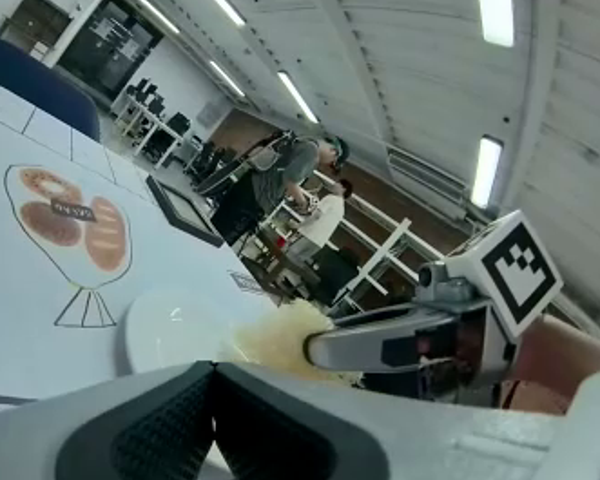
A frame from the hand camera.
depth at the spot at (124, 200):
1 ft
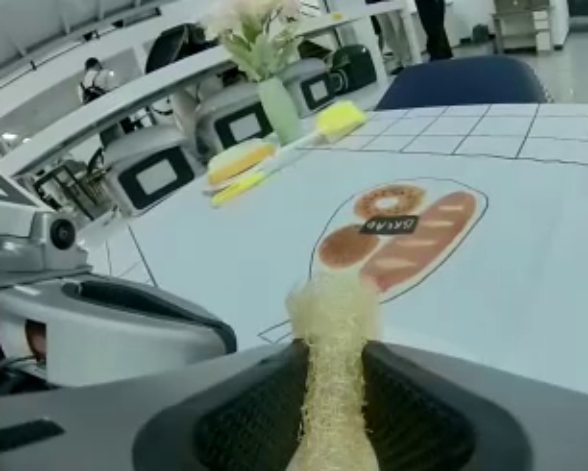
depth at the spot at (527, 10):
8 ft
